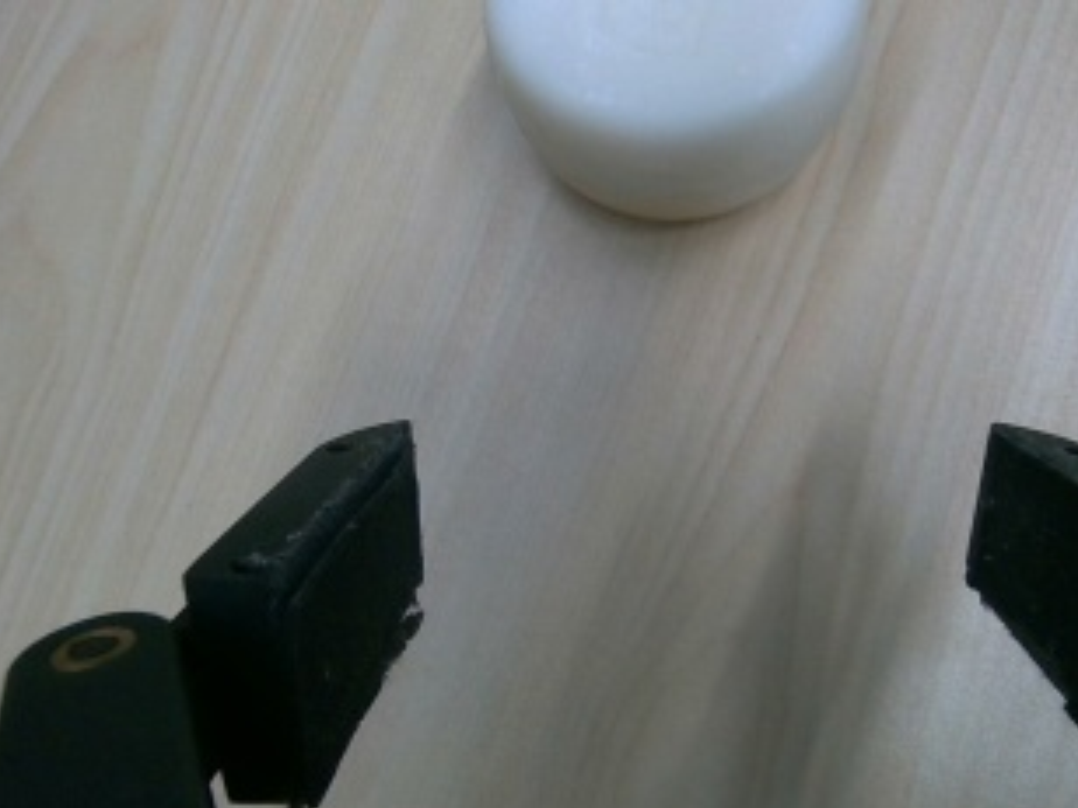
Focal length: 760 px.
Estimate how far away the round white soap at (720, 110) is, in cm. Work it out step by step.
True size ≈ 5.4 cm
Opposite edges: (512, 110), (838, 110)
Size in the image = 838 − 512 = 326 px
Depth = focal length × true size ÷ size in the image = 760 × 5.4 ÷ 326 = 12.6 cm
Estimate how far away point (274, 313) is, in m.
0.162
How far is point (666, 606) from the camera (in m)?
0.144
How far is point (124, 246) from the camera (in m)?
0.169
